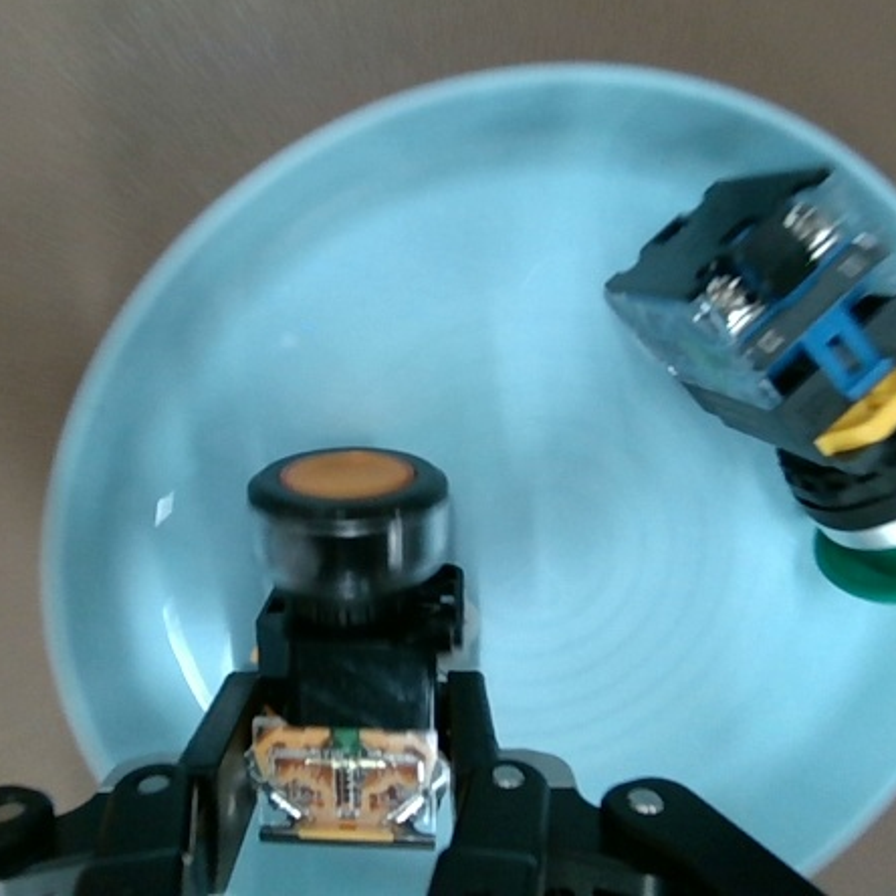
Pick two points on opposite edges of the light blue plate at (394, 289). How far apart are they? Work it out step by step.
Physical span ≈ 13.9 cm
Edge pixels: (500, 733), (592, 65)
Apparent span = √((592 − 500)² + (733 − 65)²) = 674 px
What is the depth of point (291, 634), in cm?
13.7
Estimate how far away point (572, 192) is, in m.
0.14
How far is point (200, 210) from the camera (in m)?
0.14
